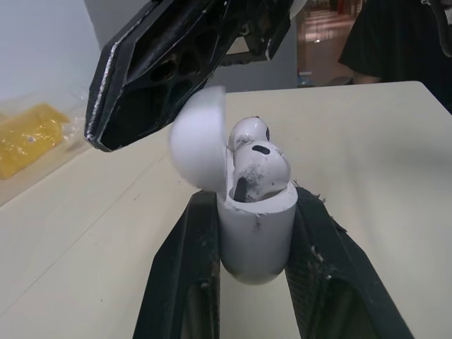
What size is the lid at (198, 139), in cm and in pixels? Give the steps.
Physical span ≈ 2.5 cm
Edge pixels: (198, 92), (198, 187)
Span in pixels = 187 − 92 = 95 px
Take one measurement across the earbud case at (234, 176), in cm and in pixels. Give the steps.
Physical span ≈ 5.2 cm
Edge pixels: (194, 95), (281, 271)
Span in pixels = √((281 − 194)² + (271 − 95)²) = 196 px
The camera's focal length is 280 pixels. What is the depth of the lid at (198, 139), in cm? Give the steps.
Depth = focal length × physical span ÷ span in pixels = 280 × 2.5 ÷ 95 = 7.4 cm
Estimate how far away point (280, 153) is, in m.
0.070
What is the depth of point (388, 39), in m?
0.804
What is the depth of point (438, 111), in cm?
37.5
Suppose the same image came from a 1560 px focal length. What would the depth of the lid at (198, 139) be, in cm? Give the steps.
Depth = focal length × physical span ÷ span in pixels = 1560 × 2.5 ÷ 95 = 41.1 cm
